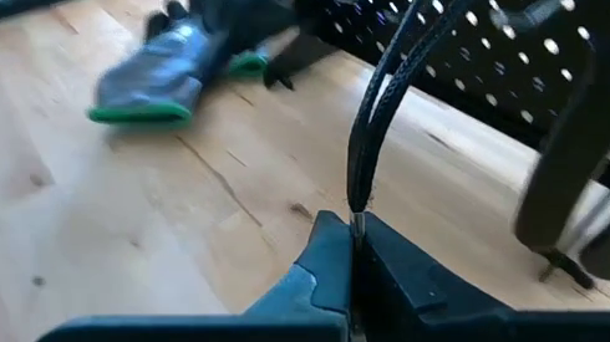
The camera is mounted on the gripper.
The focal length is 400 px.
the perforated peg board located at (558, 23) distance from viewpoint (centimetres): 20
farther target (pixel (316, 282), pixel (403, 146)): pixel (403, 146)
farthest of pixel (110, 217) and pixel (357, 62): pixel (357, 62)
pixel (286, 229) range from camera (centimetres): 25
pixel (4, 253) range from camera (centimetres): 25
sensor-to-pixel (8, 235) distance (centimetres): 26
